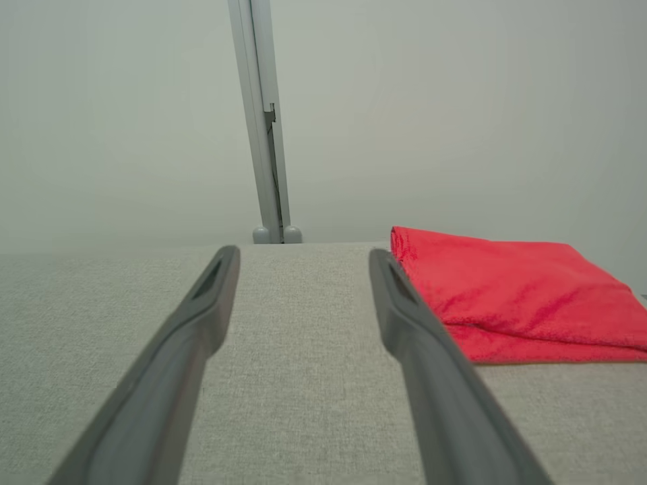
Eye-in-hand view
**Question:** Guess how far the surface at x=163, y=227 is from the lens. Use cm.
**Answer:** About 73.1 cm

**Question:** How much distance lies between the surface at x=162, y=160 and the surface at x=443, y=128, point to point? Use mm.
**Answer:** About 548 mm

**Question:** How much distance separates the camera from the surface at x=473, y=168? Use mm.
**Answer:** About 627 mm

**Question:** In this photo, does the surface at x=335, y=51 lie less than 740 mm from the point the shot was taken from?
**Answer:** Yes

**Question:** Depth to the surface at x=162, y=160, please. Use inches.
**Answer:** About 25.6 in

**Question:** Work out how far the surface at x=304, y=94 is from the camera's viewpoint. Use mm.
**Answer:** About 576 mm

